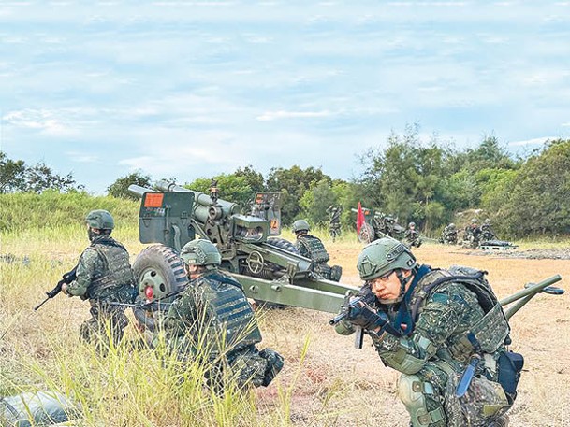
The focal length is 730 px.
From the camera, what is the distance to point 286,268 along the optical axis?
8.46m

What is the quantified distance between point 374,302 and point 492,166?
4261 centimetres

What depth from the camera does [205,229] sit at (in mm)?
9070

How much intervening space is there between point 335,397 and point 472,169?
40.6 m

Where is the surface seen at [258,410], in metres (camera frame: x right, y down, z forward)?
(-0.16, 1.21, 4.47)

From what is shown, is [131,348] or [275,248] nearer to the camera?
[131,348]

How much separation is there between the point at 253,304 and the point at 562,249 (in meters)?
15.5

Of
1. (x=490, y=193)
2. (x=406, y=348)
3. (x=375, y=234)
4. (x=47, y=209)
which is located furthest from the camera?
(x=490, y=193)

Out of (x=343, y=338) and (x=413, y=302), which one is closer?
(x=413, y=302)

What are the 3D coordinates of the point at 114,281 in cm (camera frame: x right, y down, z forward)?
(-163, 65, 700)

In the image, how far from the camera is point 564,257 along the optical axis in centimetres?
1803

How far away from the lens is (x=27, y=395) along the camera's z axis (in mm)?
4449

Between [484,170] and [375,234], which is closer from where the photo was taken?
[375,234]

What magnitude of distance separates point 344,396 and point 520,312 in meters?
4.82

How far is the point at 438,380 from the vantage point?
3756mm

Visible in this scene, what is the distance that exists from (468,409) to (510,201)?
28561 mm

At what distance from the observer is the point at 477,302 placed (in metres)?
3.85

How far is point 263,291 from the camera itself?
8.11 meters

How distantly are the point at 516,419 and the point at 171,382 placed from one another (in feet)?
8.11

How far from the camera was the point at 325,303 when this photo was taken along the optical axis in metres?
7.38

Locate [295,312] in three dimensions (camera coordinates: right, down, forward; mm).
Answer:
(138, 1329, 9789)

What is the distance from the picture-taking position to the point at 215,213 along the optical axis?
28.9 ft

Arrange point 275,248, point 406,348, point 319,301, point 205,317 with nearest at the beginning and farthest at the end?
1. point 406,348
2. point 205,317
3. point 319,301
4. point 275,248
